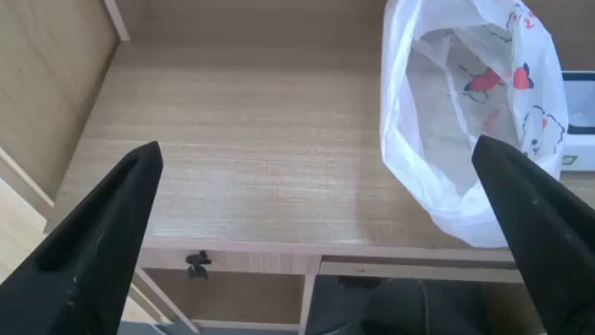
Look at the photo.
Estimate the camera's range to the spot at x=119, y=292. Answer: Depth: 0.091 meters.
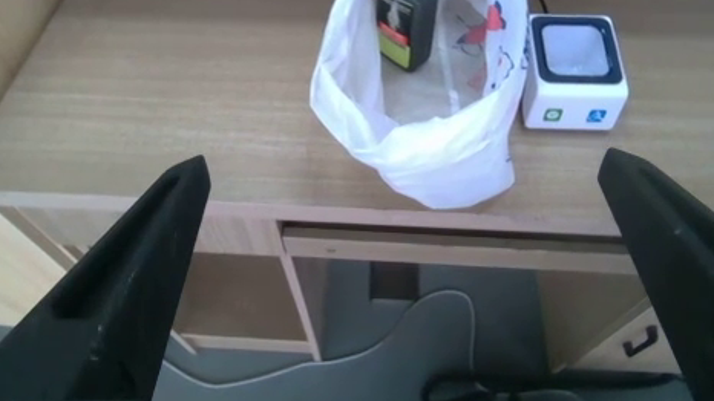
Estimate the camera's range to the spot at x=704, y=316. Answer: Depth: 0.091 meters.
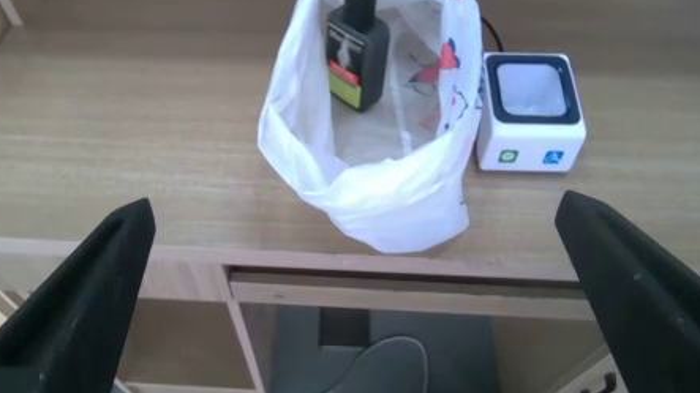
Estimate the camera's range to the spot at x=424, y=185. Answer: Depth: 0.440 meters.
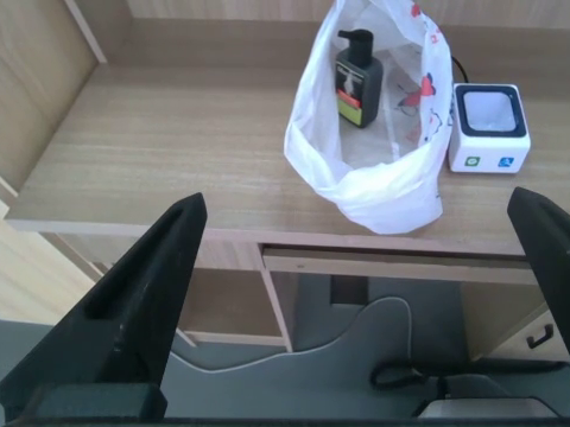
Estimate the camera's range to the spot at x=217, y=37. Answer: Depth: 0.751 meters.
